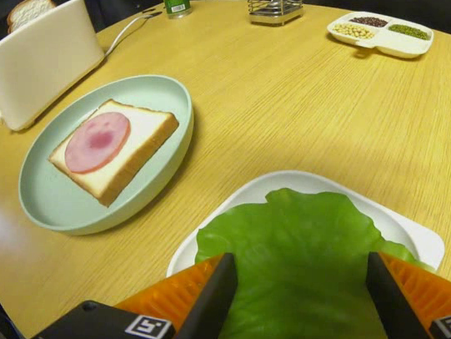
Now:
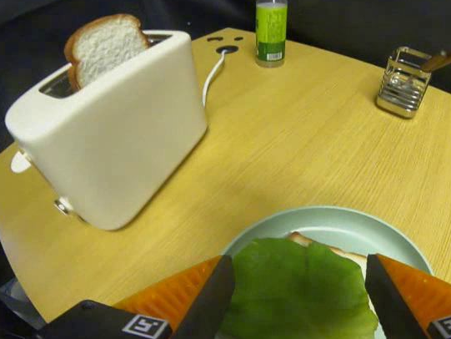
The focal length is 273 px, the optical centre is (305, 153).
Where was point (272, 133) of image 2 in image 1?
[147, 54]
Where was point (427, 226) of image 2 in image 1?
[242, 94]
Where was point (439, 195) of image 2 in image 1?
[273, 72]
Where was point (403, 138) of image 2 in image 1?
[261, 40]
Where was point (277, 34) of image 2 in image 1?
out of view
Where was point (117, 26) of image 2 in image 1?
[36, 2]
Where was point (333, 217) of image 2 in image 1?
[140, 85]
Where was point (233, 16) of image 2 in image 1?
out of view
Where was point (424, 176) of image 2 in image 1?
[265, 61]
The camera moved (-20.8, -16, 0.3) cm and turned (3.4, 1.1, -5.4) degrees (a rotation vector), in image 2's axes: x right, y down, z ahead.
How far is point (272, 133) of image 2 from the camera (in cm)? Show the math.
Same point in image 1: (147, 54)
Lens distortion: too large to triangulate
Depth ≈ 38.0 cm
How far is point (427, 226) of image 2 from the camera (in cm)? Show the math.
Same point in image 1: (242, 94)
Lens distortion: too large to triangulate
Depth ≈ 28.4 cm
